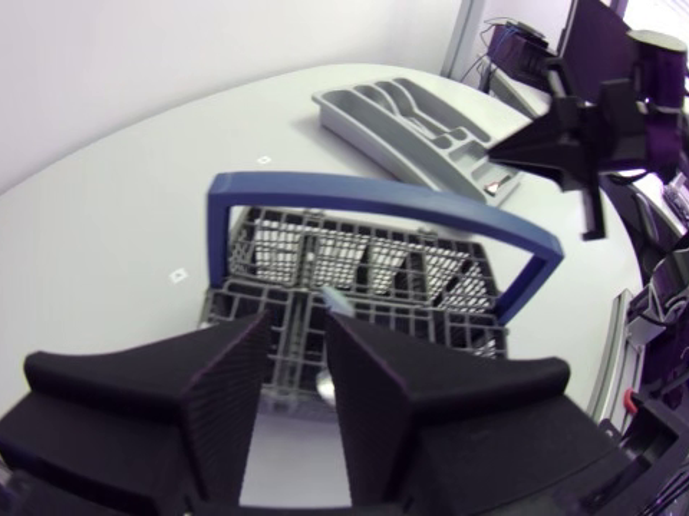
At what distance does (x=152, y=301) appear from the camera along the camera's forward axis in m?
0.309

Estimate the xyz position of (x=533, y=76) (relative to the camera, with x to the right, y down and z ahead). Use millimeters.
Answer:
(868, -760, 1095)

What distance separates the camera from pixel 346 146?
536 millimetres

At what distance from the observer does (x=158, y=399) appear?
34 millimetres

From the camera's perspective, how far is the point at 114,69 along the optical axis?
1.271 ft

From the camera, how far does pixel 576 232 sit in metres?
0.538

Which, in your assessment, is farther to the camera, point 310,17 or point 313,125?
point 310,17

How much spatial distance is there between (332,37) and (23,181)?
816 millimetres

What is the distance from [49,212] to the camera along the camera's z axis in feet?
1.099

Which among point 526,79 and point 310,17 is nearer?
point 310,17

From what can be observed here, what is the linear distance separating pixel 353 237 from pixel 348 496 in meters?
0.235

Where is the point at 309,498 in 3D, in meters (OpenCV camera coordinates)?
(-0.022, 0.216, 0.232)

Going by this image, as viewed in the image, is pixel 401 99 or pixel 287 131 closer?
pixel 287 131

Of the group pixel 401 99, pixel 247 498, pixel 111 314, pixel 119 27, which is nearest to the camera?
pixel 247 498

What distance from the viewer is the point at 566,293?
0.436 meters

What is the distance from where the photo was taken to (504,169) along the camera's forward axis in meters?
0.594

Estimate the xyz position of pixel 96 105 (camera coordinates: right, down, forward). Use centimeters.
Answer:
(-43.3, -26.9, 40.6)

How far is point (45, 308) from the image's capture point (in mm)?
261

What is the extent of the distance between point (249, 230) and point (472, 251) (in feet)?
0.630

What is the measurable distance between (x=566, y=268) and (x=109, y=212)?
2.370 feet

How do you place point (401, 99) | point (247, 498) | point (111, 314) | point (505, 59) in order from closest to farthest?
1. point (247, 498)
2. point (111, 314)
3. point (401, 99)
4. point (505, 59)

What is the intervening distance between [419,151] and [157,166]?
43.0 cm

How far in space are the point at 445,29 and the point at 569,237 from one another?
1.125 m
